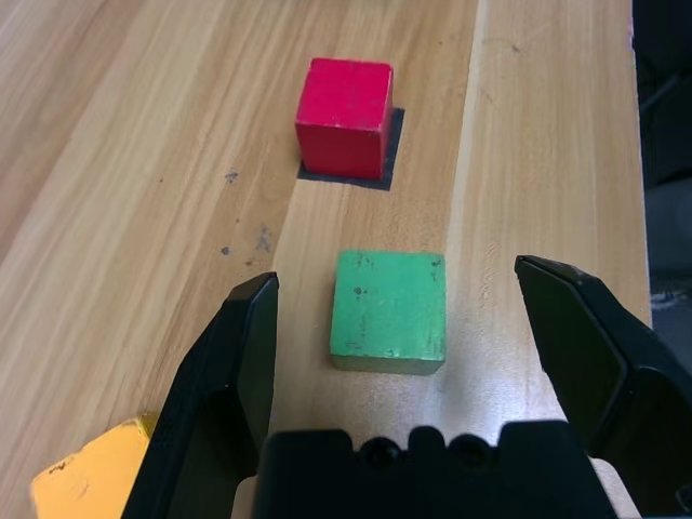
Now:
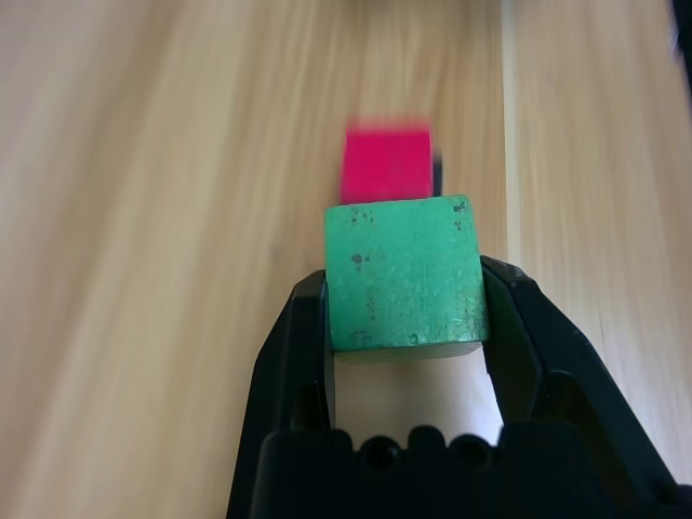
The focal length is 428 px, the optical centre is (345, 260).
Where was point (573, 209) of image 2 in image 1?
[520, 166]
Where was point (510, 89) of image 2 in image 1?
[478, 56]
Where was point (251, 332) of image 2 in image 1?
[199, 249]
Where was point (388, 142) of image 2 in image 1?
[349, 76]
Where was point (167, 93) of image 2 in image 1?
[151, 26]
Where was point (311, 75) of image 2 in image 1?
[293, 24]
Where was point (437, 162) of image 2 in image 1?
[399, 113]
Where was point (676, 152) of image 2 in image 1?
[621, 127]
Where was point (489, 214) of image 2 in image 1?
[441, 164]
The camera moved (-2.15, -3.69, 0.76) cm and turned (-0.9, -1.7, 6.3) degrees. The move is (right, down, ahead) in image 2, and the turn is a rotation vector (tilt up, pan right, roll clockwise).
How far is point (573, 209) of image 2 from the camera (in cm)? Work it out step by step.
Match in image 1: (520, 166)
Lens distortion: small
With the camera's turn undone = (520, 166) rotated by (0.9, 1.7, -6.3) degrees = (524, 138)
Shift in y = 138 − 209 = -71 px
Pixels from centre = 138 − 260 = -122 px
Depth = (focal length × move down − pixels from centre × move ahead) ÷ shift = (428 × (-3.69) − (-122) × 0.76) ÷ (-71) = (-1579.32 − (-92.72)) ÷ (-71) = -1486.6 ÷ (-71) = 20.9 cm
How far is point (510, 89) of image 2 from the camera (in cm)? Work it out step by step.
Match in image 1: (478, 56)
Lens distortion: small
With the camera's turn undone = (478, 56) rotated by (0.9, 1.7, -6.3) degrees = (469, 31)
Shift in y = 31 − 89 = -58 px
Pixels from centre = 31 − 260 = -229 px
Depth = (focal length × move down − pixels from centre × move ahead) ÷ shift = (428 × (-3.69) − (-229) × 0.76) ÷ (-58) = (-1579.32 − (-174.04)) ÷ (-58) = -1405.28 ÷ (-58) = 24.2 cm
